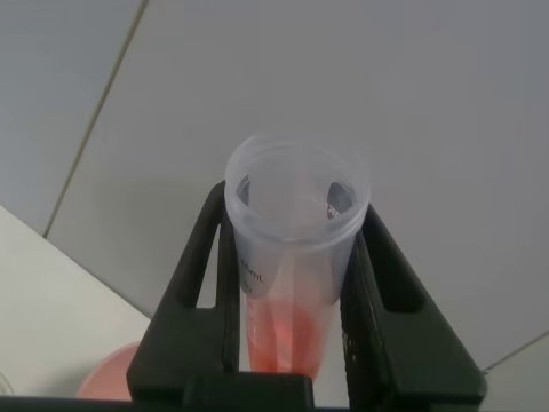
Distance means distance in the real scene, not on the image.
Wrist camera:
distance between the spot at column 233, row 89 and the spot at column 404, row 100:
12.3 cm
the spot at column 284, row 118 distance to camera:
28.2 cm
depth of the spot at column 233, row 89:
28.2 cm
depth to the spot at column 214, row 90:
28.5 cm
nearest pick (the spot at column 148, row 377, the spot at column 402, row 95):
the spot at column 148, row 377
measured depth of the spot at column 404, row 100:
26.0 cm
